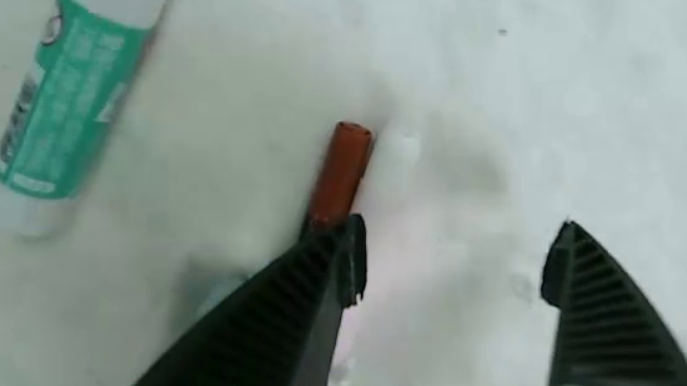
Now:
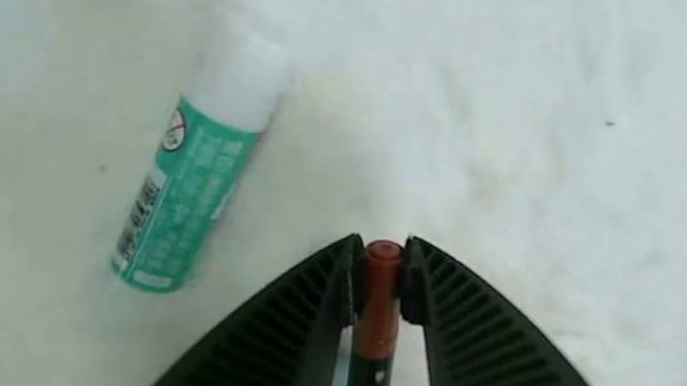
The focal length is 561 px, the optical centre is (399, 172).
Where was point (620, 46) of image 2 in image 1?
out of view
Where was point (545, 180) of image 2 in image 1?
[440, 87]
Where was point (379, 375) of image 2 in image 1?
hidden
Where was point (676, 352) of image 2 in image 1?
hidden
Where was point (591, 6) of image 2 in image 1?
out of view
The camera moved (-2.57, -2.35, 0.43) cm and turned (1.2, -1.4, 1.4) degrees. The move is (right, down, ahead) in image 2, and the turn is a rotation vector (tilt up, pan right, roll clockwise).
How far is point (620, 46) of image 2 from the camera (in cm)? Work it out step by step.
In image 1: out of view, so can't triangulate
Depth ≈ 14.8 cm
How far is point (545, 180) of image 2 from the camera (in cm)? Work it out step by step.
In image 1: (440, 87)
Lens distortion: small
Corrected for the turn = (440, 87) rotated by (-1.2, 1.4, -1.4) degrees = (452, 98)
Parallax in x = 452 − 545 = -93 px
Pixels from centre = 452 − 399 = 53 px
Depth = (focal length × move right − pixels from centre × move ahead) ÷ parallax = (561 × (-2.57) − 53 × 0.43) ÷ (-93) = (-1441.77 − 22.79) ÷ (-93) = -1464.56 ÷ (-93) = 15.7 cm
